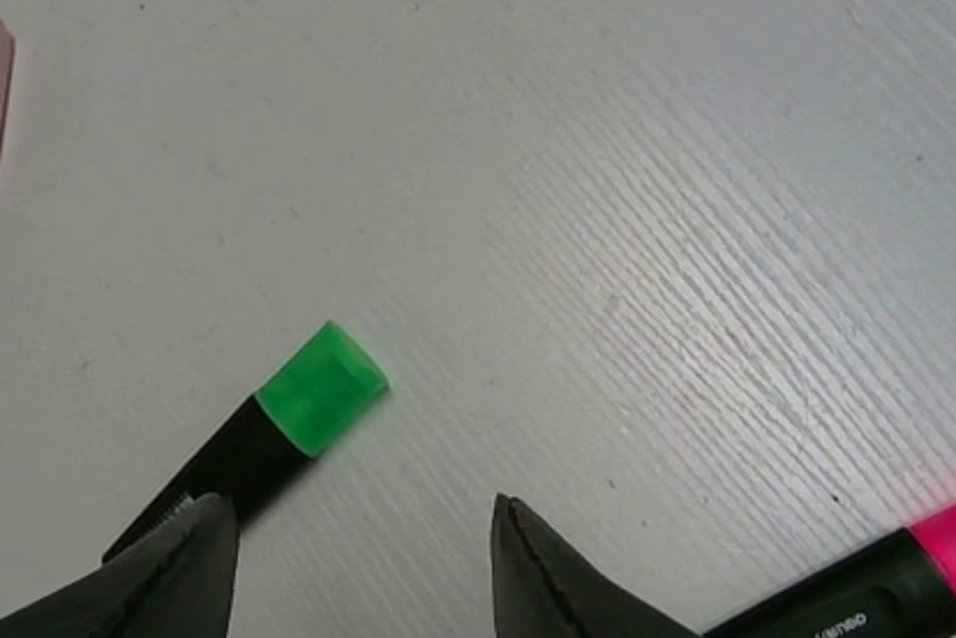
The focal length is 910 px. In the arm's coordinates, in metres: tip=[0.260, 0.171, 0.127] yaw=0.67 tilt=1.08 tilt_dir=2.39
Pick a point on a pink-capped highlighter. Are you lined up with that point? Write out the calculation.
Pink-capped highlighter: pixel (920, 585)
Going straight down, the gripper lands at: (482, 543)
Gap right in the image ≈ 0.109 m
Gap up in the image ≈ -0.011 m
Image right, in the arm's axes = (cos(yaw), sin(yaw)) = (cos(0.67), sin(0.67)) = (0.784, 0.621)
Image up, in the arm's axes = (-sin(yaw), cos(yaw)) = (-0.621, 0.784)
Move = gap right × image right + gap up × image up = 0.109 × (0.784, 0.621) + (-0.011) × (-0.621, 0.784) = (0.092, 0.059) m
Goal = tip + move = (0.260, 0.171) + (0.092, 0.059) = (0.352, 0.230) m
Distance to move = √(0.092² + 0.059²) = 0.109 m
Lined up (within 0.02 m)? 0.109 ≥ 0.02, so no
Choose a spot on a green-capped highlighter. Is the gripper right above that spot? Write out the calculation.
Green-capped highlighter: pixel (319, 387)
Going straight down, the gripper lands at: (482, 543)
Gap right in the image ≈ -0.044 m
Gap up in the image ≈ 0.044 m
Image right, in the arm's axes = (cos(yaw), sin(yaw)) = (cos(0.67), sin(0.67)) = (0.784, 0.621)
Image up, in the arm's axes = (-sin(yaw), cos(yaw)) = (-0.621, 0.784)
Move = gap right × image right + gap up × image up = -0.044 × (0.784, 0.621) + 0.044 × (-0.621, 0.784) = (-0.062, 0.007) m
Goal = tip + move = (0.260, 0.171) + (-0.062, 0.007) = (0.198, 0.178) m
Distance to move = √((-0.062)² + 0.007²) = 0.062 m
Lined up (within 0.02 m)? 0.062 ≥ 0.02, so no
